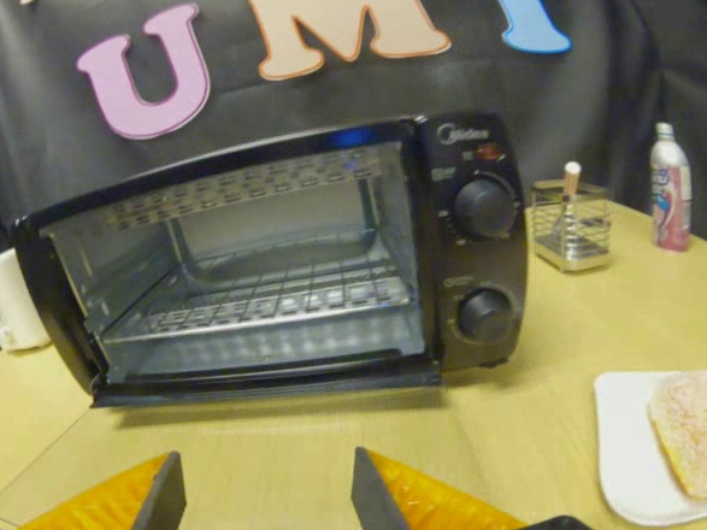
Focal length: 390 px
Input: I need the actual distance from point x=518, y=472 to point x=181, y=276, not the on-screen one. Give it in centimeters. Number only.
Output: 40.0
Input: I need the actual distance from point x=548, y=78 to point x=432, y=361, not the on-screen one. Give it in centimeters. Number only.
Output: 68.9
Input: I need the actual distance from point x=537, y=81 to point x=563, y=136, not the on-screen one. Give it in centimeters. Number only.
Output: 12.9
Input: Need to know the nearer one: point x=518, y=472 or point x=563, y=136.
Output: point x=518, y=472
